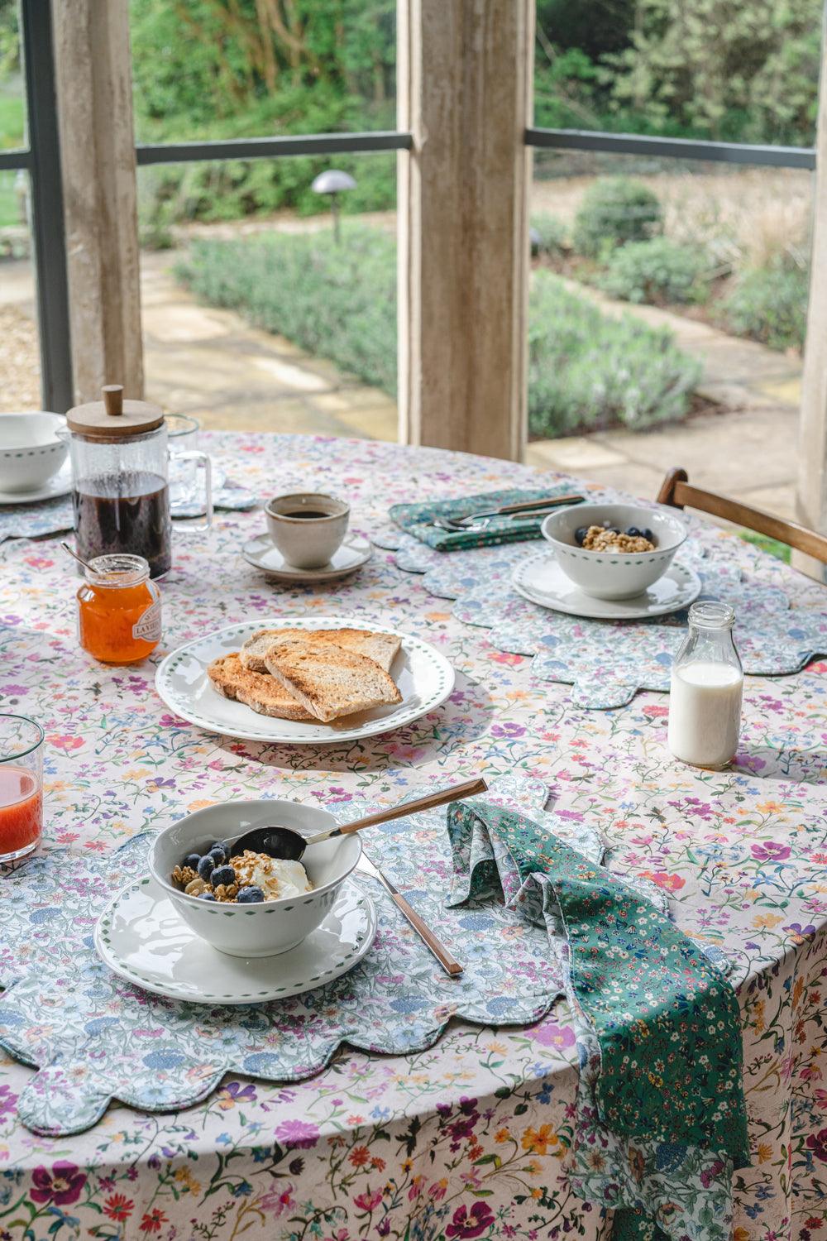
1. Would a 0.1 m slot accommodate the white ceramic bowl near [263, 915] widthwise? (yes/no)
no
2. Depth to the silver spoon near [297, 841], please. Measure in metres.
1.579 m
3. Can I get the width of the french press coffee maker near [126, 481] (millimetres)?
140 mm
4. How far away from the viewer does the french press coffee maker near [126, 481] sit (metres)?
2.193 m
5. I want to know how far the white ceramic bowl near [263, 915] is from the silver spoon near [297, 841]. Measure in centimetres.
10.1 cm
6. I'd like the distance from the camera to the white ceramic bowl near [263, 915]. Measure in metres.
1.488 m
